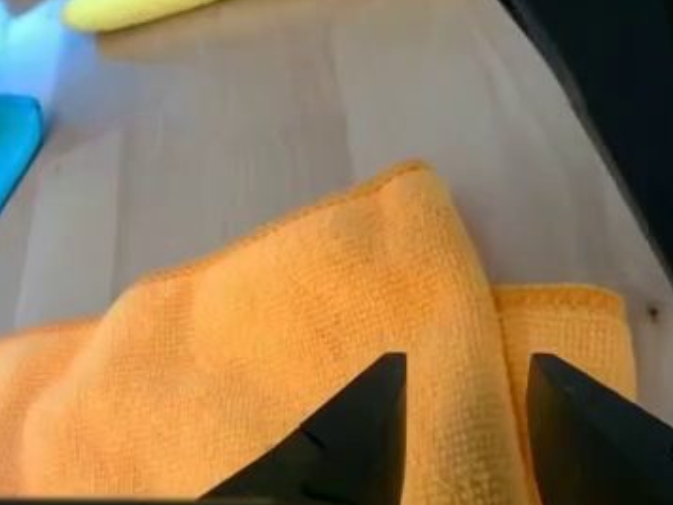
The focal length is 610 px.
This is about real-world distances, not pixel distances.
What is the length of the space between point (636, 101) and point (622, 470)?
1.74 inches

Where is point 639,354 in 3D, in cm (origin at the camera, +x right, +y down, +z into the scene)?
(6.5, 2.2, 12.4)

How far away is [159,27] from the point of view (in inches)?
11.22

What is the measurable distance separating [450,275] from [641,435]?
0.257 ft

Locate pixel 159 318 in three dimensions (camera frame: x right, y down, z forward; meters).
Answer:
(-0.051, 0.020, 0.187)

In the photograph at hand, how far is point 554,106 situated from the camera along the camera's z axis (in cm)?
16.3

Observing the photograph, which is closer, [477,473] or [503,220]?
[477,473]

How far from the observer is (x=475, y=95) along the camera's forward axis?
17.9 centimetres

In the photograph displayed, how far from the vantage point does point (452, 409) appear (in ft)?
0.417

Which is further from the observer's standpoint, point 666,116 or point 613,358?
point 613,358

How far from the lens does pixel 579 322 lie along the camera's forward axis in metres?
0.130

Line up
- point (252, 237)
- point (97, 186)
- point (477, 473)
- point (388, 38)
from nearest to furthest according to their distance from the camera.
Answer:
1. point (477, 473)
2. point (252, 237)
3. point (388, 38)
4. point (97, 186)

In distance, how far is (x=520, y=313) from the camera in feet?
0.453

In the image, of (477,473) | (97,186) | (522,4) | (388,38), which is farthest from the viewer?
(97,186)

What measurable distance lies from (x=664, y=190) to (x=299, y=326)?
103 mm

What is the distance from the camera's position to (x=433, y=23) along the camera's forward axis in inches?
7.91

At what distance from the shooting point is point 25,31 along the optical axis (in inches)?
13.84

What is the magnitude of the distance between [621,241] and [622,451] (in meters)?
0.084

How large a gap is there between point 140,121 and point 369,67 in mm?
103

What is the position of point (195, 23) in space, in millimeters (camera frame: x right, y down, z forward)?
(-58, -96, 272)

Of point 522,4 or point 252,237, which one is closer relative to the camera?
point 522,4

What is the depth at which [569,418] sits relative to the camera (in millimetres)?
77

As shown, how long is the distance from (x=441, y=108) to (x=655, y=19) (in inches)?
4.57
